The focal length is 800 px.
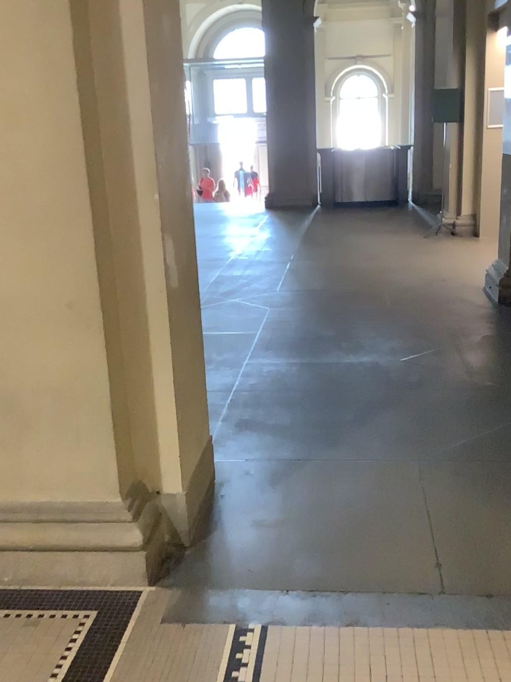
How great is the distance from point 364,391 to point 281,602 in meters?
2.13

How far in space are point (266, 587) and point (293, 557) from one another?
21cm

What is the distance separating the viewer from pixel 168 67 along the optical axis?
9.56ft

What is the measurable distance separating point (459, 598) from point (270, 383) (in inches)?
91.5

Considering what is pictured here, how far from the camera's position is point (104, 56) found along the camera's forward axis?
253cm

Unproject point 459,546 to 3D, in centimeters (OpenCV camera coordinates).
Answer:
(74, 74, 289)

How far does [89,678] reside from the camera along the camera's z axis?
2.27m

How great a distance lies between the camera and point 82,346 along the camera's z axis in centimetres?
262

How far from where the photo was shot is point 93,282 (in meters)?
2.65

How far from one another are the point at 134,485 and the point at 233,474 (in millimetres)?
808

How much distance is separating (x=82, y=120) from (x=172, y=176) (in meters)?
0.47

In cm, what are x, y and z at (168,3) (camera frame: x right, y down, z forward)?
(-31, -120, 288)

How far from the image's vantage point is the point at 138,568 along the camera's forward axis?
271cm

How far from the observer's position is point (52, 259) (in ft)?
8.30

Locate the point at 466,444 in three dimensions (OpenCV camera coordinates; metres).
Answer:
(1.01, 0.49, 3.80)

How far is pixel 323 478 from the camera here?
3.51m

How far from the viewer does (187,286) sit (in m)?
3.05
